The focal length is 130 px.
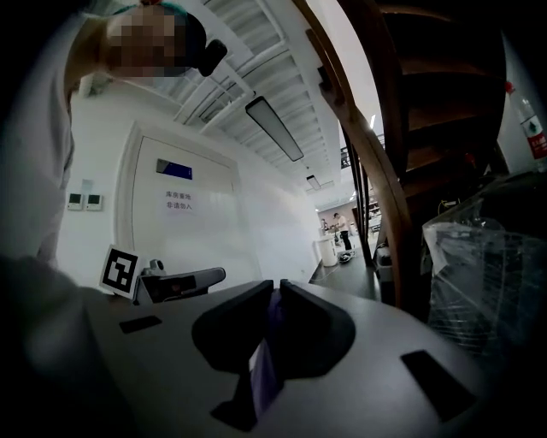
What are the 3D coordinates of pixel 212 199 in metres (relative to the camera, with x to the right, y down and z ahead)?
(-0.548, -0.148, 1.030)

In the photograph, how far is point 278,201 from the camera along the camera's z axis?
2228 millimetres

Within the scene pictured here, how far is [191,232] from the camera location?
2.626 feet

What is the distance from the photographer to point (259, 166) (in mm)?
2003

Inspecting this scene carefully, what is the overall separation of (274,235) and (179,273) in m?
1.288

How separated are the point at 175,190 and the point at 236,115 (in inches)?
45.02

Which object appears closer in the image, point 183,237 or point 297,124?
point 183,237

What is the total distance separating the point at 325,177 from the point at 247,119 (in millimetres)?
3143

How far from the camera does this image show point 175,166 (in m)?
0.787

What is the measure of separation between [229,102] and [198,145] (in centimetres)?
48.0

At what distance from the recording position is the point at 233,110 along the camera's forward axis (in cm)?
117.8

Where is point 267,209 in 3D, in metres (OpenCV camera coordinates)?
(-0.137, -0.113, 1.819)

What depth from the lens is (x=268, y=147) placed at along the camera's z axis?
196.5cm

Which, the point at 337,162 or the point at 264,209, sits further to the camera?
the point at 337,162

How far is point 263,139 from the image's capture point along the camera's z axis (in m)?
1.747

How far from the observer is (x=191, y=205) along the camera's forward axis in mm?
844

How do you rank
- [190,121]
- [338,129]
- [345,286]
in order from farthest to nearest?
[345,286] > [338,129] > [190,121]
